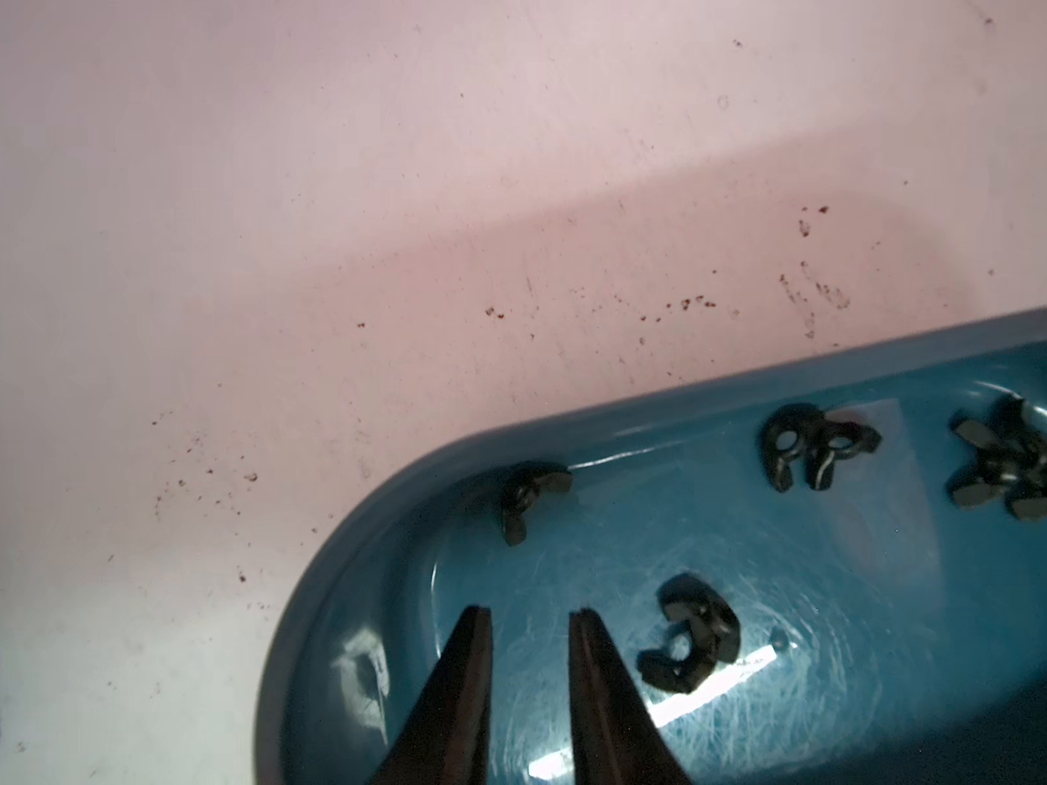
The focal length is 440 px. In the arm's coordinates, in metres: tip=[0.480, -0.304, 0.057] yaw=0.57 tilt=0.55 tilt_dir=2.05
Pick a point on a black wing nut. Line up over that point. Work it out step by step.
Black wing nut: at (692, 634)
Going straight down, the gripper lands at: (521, 570)
Gap right in the image: about 0.053 m
Gap up in the image: about -0.020 m
Image right, in the arm's axes = (cos(yaw), sin(yaw)) = (cos(0.57), sin(0.57)) = (0.842, 0.540)
Image up, in the arm's axes = (-sin(yaw), cos(yaw)) = (-0.540, 0.842)
Move = gap right * image right + gap up * image up = 0.053 * (0.842, 0.540) + (-0.020) * (-0.540, 0.842) = (0.055, 0.012) m
Goal = tip + move = (0.480, -0.304) + (0.055, 0.012) = (0.535, -0.292) m
Distance to move = sqrt(0.055^2 + 0.012^2) = 0.056 m
Lined up to begin with (within 0.02 m)? 0.056 >= 0.02, so no
